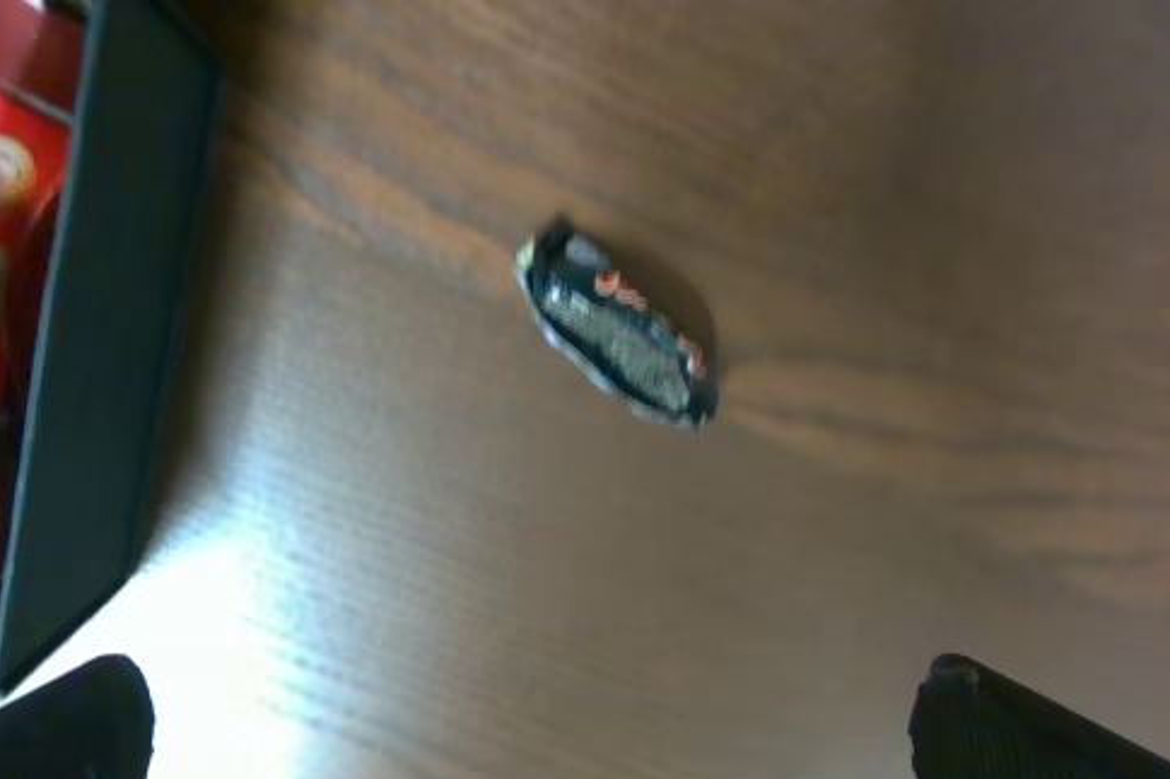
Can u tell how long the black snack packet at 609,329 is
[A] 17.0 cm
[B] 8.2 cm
B
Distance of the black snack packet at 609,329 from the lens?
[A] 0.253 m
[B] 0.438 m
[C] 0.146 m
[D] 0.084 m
A
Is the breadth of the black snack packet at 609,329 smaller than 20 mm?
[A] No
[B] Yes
A
